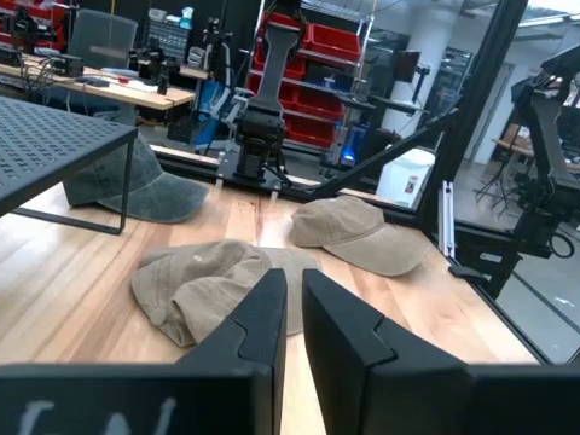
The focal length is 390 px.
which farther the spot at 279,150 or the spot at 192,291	The spot at 279,150
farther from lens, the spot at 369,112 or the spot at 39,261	The spot at 369,112
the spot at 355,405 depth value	0.07m
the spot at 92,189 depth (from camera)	0.51m
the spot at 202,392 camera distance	0.03m
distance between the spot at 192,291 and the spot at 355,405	0.28m
